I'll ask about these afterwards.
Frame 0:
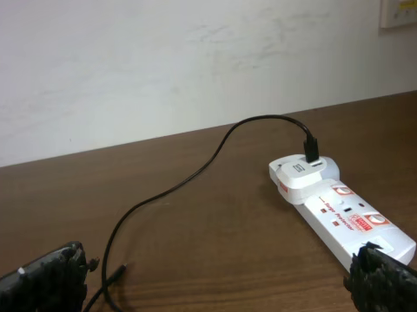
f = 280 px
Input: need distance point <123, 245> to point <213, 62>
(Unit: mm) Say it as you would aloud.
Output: Three hundred seventy-nine millimetres
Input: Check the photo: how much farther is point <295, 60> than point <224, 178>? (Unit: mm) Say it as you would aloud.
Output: One hundred eight millimetres
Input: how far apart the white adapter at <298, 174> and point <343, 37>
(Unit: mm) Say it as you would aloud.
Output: Three hundred sixty-eight millimetres
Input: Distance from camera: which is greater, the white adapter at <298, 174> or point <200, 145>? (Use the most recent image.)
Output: Point <200, 145>
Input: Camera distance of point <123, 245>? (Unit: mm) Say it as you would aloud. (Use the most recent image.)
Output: Three hundred sixty-three millimetres
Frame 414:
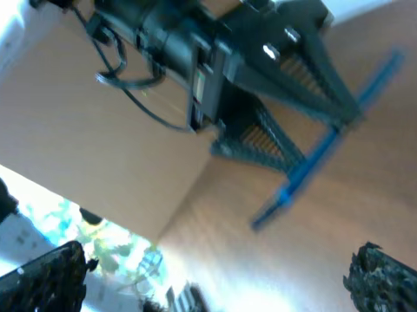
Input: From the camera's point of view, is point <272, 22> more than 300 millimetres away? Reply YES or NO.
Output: NO
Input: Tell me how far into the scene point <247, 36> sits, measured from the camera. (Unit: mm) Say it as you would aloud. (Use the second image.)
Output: One hundred forty-eight millimetres
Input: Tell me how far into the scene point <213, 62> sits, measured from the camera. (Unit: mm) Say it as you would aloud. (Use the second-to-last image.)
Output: Five hundred sixty-two millimetres
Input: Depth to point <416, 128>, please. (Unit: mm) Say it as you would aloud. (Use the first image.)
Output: Four hundred fifty-four millimetres
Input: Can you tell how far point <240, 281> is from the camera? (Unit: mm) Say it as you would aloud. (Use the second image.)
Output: Four hundred eighty-four millimetres
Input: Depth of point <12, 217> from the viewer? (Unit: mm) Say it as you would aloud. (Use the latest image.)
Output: Two hundred eighty-nine millimetres
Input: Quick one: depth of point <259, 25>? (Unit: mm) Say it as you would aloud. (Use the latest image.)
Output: One hundred fifty-two millimetres
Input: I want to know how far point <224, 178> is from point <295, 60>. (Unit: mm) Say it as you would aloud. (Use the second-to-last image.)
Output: Two hundred ninety-three millimetres
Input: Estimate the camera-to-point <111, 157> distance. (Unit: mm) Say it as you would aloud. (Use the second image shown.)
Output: Eight hundred fifty millimetres
